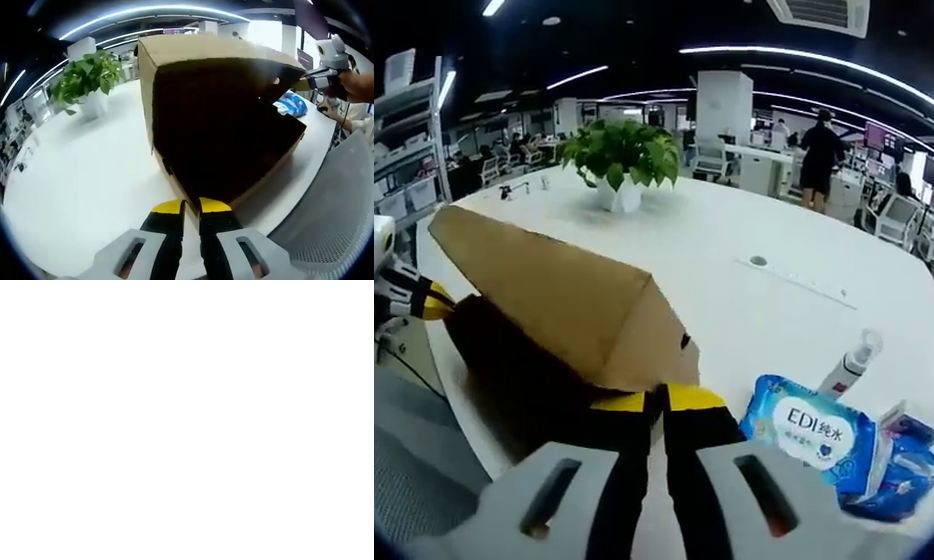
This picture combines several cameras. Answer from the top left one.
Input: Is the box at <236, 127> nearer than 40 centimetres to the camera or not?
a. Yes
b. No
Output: a
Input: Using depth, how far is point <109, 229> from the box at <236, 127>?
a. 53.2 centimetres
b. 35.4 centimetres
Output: b
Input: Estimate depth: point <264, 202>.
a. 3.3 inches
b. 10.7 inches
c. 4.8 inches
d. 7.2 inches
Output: d
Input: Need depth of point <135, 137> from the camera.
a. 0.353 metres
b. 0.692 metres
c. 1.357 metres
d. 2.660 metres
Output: a
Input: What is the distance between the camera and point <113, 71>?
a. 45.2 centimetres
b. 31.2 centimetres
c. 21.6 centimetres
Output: a
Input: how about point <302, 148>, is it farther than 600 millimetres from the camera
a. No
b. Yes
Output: a
